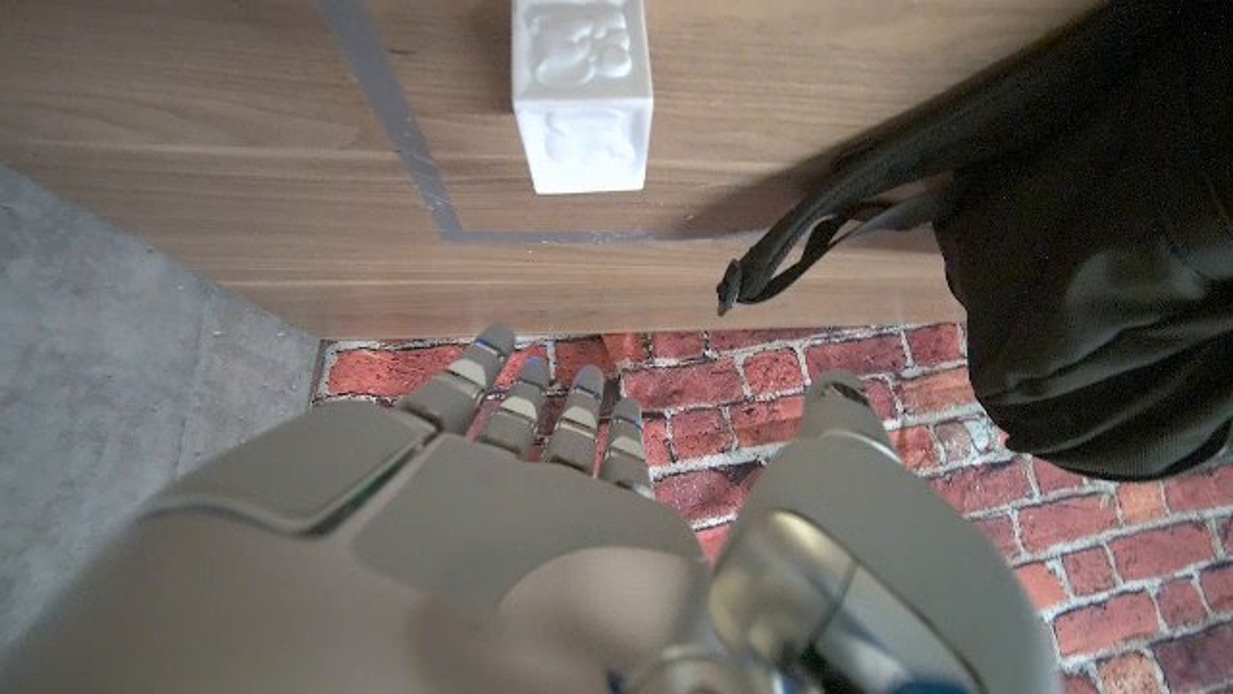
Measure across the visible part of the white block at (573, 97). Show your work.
Physical size: about 5.2 cm
Edges: (513, 97), (652, 97)
Size in the image = 652 - 513 = 139 px
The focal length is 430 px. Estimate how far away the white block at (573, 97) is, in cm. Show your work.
Distance = focal length * physical size / size in the image = 430 * 5.2 / 139 = 16.1 cm
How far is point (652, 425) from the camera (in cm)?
56.3
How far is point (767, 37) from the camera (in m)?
0.200
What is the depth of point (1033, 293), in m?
0.241
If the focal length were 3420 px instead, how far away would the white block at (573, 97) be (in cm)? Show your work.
Distance = focal length * physical size / size in the image = 3420 * 5.2 / 139 = 127.9 cm
